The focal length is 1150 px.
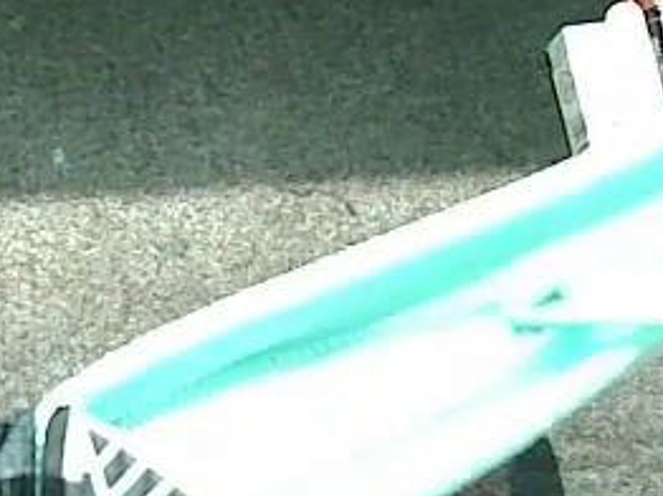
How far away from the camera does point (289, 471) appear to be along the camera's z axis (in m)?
0.169

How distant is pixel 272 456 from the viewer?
16.9cm

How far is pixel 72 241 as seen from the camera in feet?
0.981

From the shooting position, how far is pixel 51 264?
0.975 feet

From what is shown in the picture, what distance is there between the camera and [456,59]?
32.9 cm

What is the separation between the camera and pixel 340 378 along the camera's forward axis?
175 mm
